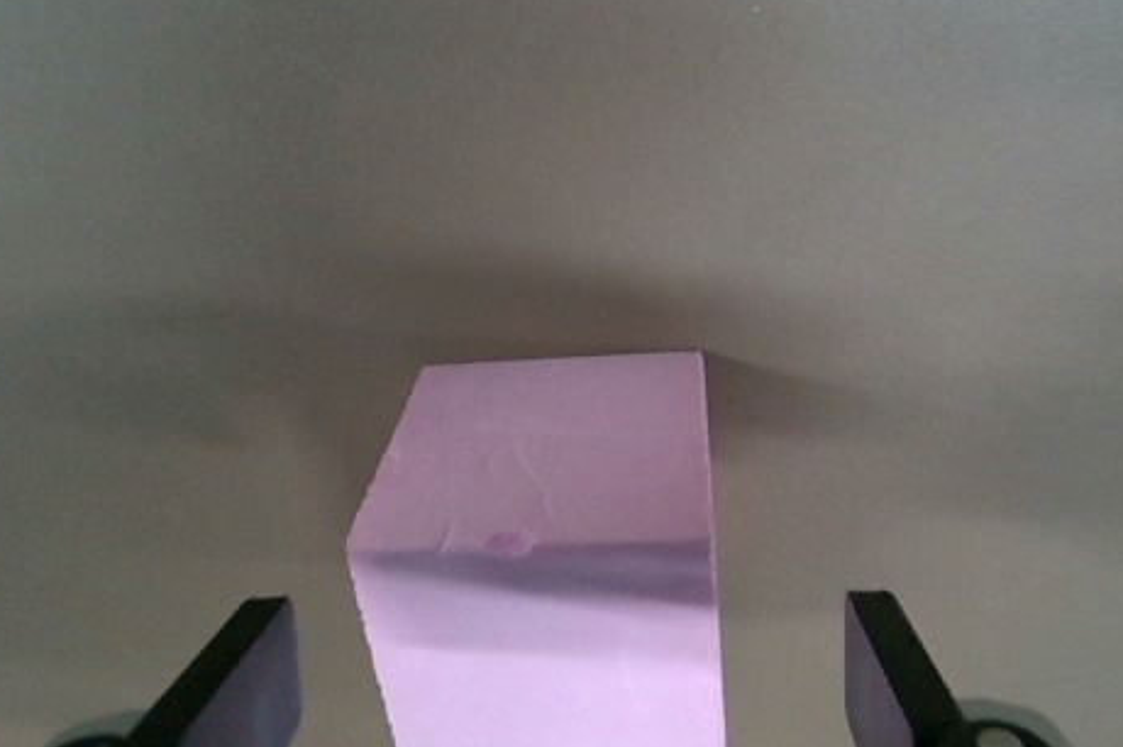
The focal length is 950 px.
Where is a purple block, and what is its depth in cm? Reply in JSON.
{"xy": [528, 540], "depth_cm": 14.9}
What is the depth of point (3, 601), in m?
0.243
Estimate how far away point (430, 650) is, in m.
0.154
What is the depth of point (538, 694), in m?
0.157
